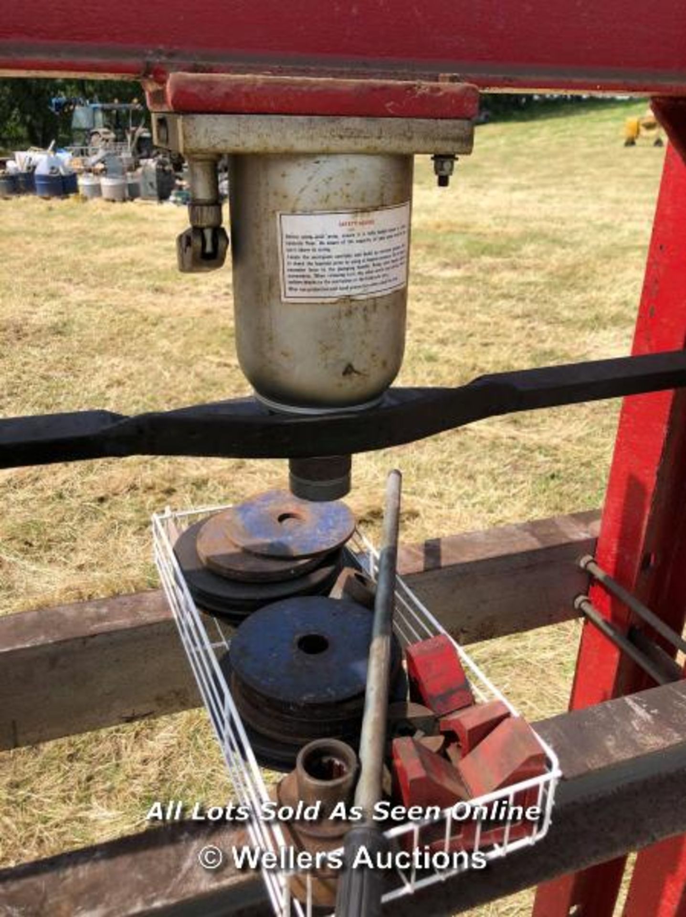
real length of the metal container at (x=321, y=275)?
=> About 0.2 m.
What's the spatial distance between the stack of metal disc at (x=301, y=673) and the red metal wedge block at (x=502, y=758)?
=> About 0.2 m.
